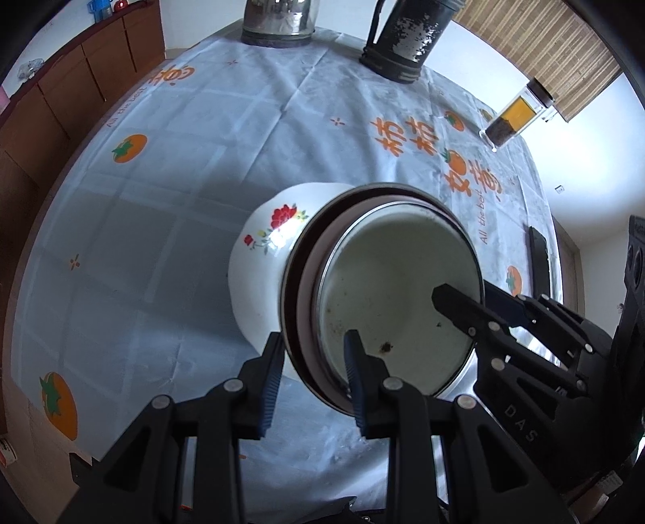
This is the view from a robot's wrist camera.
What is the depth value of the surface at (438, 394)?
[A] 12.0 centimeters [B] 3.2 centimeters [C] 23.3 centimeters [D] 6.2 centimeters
A
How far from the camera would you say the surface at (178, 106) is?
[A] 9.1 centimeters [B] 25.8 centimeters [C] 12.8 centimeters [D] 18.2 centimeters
B
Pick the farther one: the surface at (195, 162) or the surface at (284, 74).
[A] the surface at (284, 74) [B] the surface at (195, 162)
A
